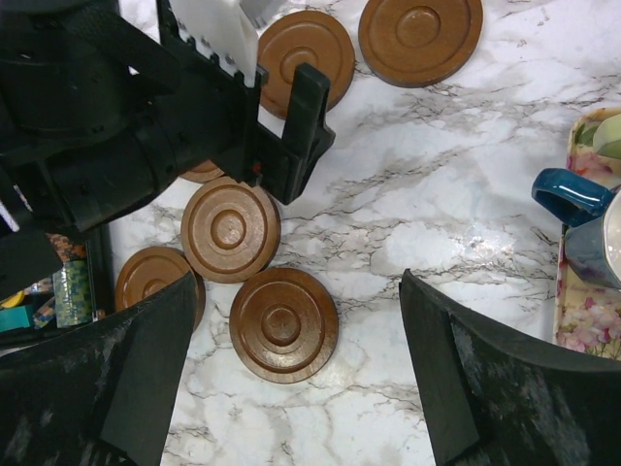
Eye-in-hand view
The gap between the jaw tips and the floral tray located at (587, 313) is about 27 centimeters.
To line up with the dark blue cup located at (580, 203), the gripper must shift right.
Depth-wise, along the approach, the dark blue cup located at (580, 203) lies in front of the fingers by 7 centimeters.
